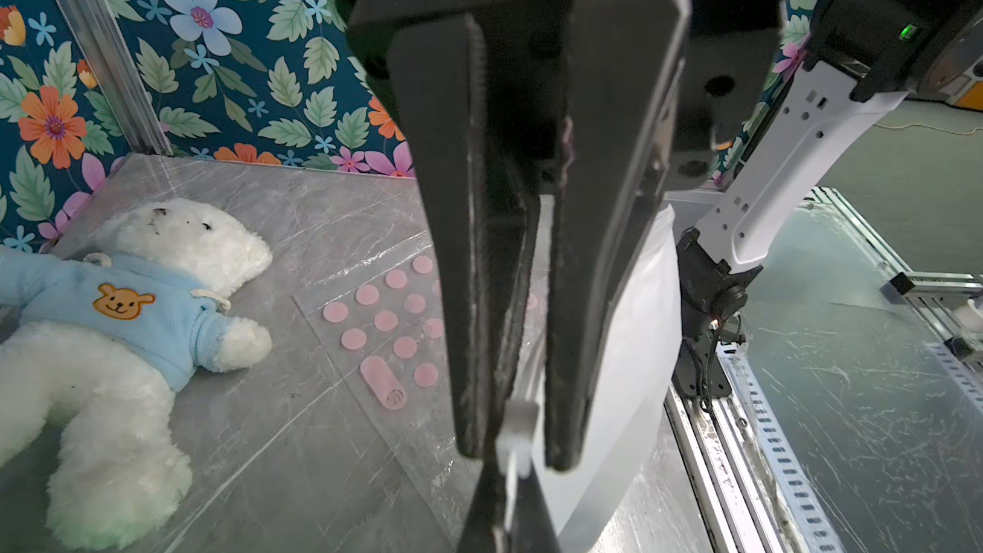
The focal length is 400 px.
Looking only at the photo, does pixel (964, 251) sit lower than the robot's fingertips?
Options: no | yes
no
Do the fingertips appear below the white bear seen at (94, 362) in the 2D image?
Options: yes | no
yes
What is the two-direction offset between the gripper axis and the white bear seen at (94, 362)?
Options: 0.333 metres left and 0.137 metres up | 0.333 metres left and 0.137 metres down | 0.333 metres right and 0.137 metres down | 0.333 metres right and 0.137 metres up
0.333 metres left and 0.137 metres down
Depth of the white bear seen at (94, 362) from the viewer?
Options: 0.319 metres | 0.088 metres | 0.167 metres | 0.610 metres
0.319 metres
